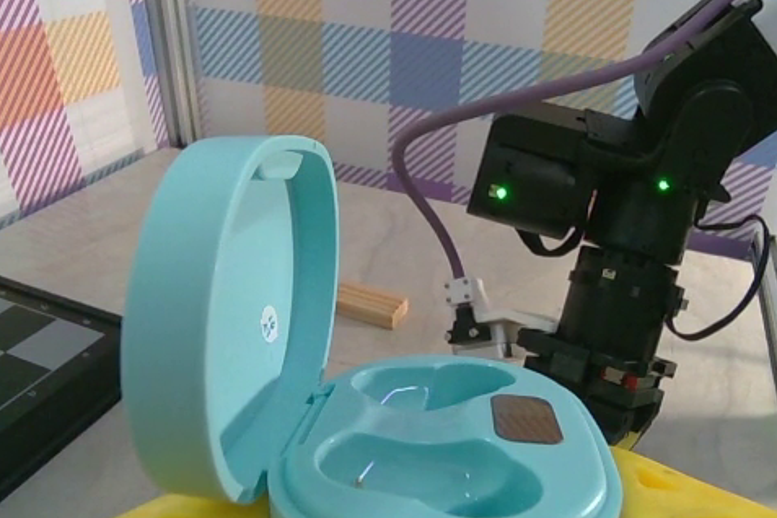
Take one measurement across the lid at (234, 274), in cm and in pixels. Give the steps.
Physical size ≈ 3.5 cm
Endpoints: (203, 496), (254, 138)
Size in pixels = sqrt((254 - 203)^2 + (496 - 138)^2) = 362 px
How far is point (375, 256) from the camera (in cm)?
61.4
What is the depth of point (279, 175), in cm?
8.0
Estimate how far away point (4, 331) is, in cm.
42.1
